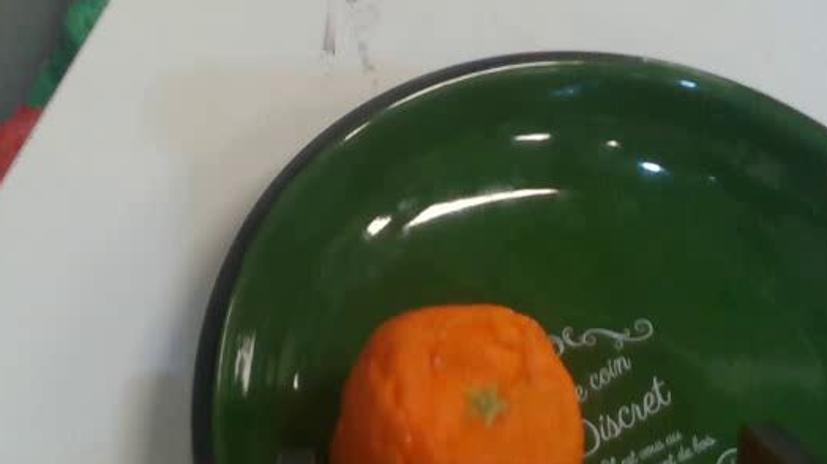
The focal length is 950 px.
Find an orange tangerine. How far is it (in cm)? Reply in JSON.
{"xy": [460, 433], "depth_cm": 21.6}
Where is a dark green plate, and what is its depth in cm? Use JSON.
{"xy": [504, 193], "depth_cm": 29.5}
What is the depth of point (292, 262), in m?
0.27
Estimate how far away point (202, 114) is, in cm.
29.9
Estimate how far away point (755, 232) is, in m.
0.29
